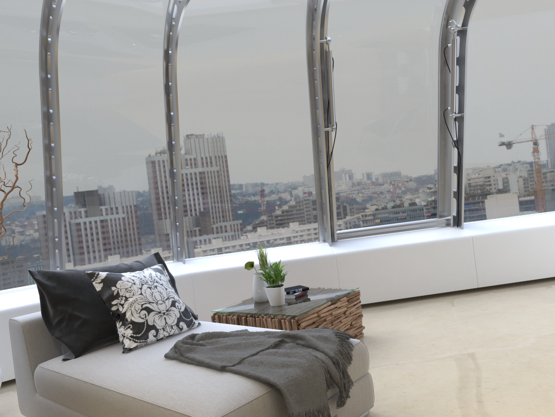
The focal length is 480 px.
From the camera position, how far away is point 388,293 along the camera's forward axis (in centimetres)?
521

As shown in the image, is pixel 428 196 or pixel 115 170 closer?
pixel 115 170

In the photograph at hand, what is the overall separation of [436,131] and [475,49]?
0.96 meters

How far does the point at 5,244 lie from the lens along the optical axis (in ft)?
14.3

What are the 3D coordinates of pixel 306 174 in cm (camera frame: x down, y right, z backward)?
(-39, 33, -543)

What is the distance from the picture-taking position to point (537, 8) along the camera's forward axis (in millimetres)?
5144

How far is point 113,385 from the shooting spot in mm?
2416

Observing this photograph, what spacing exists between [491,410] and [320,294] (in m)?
1.78

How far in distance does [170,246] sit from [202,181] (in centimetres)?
83

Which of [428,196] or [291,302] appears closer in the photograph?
[291,302]

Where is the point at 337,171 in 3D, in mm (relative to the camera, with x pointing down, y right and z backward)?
(-416, 687, -5464)

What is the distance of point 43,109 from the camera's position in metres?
4.29

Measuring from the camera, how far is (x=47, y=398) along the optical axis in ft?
9.52

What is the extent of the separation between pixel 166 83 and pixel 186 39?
0.49 metres

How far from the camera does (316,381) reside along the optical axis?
223cm

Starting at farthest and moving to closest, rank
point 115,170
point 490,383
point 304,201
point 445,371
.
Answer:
1. point 304,201
2. point 115,170
3. point 445,371
4. point 490,383

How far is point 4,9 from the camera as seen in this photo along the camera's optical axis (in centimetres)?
385

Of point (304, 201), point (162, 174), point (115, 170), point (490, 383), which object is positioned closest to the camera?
point (490, 383)

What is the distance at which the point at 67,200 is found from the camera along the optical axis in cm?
462

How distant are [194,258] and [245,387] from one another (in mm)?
3474

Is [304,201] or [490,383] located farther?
[304,201]

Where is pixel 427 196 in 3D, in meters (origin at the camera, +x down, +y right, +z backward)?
(-0.14, 1.77, -5.68)

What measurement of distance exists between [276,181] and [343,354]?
3130 millimetres
